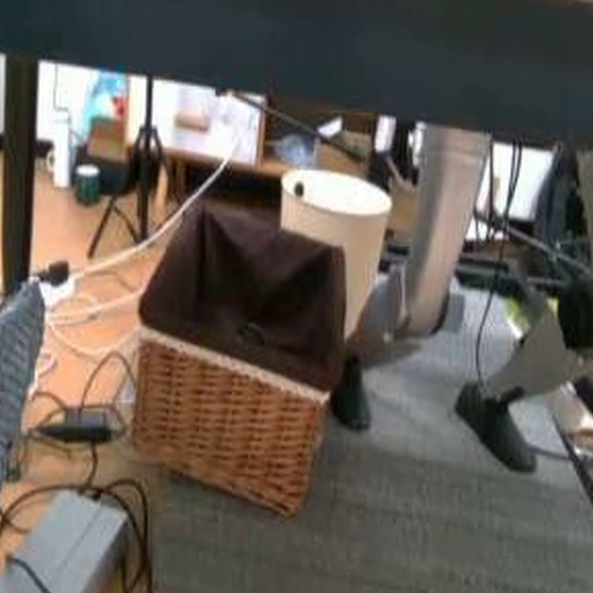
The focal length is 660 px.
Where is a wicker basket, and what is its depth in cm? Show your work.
Position in the image: (226, 421)
Endpoints: (139, 392), (312, 455)
Size in pixels = √((312 - 139)² + (455 - 392)²) = 184 px
Real size ≈ 28.5 cm
Depth = focal length · real size / size in pixels = 660 · 28.5 / 184 = 102.2 cm
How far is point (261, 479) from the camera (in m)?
1.062
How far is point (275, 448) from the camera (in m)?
1.045
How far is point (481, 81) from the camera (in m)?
0.243
